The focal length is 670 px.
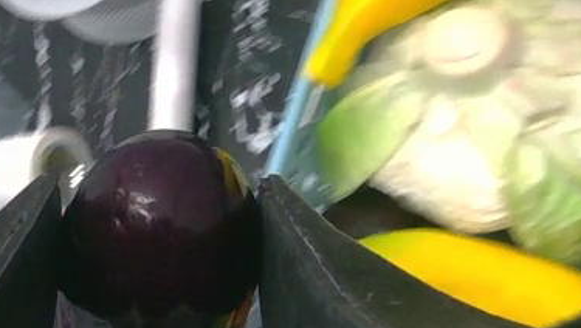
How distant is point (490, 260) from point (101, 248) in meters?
0.171

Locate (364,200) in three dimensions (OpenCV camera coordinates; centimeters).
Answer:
(3.0, 1.5, 30.0)

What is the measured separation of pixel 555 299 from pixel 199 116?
23.3cm

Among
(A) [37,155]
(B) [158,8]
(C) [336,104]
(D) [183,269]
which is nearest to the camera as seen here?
(D) [183,269]

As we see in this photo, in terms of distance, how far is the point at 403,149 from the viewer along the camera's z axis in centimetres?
27.5

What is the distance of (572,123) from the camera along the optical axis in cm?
25.5

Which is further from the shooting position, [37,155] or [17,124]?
[17,124]

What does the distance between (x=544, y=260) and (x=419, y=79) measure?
79mm

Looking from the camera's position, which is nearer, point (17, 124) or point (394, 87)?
point (394, 87)

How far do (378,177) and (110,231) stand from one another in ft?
0.562

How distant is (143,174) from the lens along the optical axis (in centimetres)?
12.7

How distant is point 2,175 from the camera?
261 millimetres

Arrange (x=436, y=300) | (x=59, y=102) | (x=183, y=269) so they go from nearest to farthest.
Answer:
(x=436, y=300), (x=183, y=269), (x=59, y=102)

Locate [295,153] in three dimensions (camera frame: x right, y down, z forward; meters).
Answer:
(0.001, -0.005, 0.297)

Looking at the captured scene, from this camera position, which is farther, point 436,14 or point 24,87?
point 24,87

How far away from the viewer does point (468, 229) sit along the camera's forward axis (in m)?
0.270

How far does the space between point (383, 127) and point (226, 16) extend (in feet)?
0.592

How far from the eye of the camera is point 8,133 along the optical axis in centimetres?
50.3

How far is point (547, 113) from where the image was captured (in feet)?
0.838

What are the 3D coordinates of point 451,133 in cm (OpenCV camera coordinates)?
(5.9, -1.2, 26.7)

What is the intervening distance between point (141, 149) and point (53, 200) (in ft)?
0.066

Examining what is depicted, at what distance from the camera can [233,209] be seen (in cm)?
13.4

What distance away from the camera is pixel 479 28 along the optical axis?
262 millimetres
